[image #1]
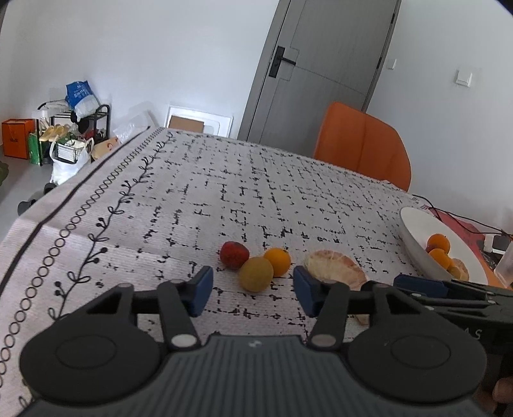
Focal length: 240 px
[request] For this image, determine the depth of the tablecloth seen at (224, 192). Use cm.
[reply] 28.7 centimeters
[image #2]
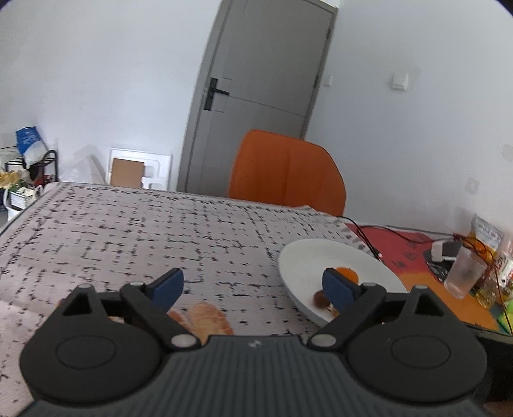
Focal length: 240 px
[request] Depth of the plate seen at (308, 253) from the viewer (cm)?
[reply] 35.4 centimeters
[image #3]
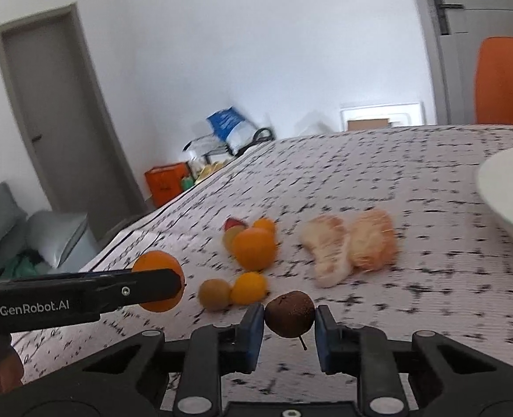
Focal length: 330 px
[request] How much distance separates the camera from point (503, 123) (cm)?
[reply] 53.7 centimeters
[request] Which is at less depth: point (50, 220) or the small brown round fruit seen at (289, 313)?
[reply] the small brown round fruit seen at (289, 313)
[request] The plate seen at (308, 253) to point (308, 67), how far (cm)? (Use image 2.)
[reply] 169.7 centimeters
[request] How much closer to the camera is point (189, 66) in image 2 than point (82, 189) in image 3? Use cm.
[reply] 108.4 centimeters
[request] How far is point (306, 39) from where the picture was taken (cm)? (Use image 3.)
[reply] 166.0 centimeters
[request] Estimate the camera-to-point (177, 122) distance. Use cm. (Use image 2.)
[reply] 149.8 centimeters
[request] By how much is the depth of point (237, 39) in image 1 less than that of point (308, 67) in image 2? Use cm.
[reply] 26.7 centimeters
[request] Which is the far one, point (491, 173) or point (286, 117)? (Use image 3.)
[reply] point (286, 117)
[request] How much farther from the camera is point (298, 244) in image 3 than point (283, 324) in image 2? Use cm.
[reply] 4.8 centimeters
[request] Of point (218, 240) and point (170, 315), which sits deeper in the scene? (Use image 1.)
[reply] point (218, 240)
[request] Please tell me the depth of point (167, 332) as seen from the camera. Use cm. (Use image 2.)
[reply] 6.2 centimeters
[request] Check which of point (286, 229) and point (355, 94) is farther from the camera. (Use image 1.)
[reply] point (355, 94)
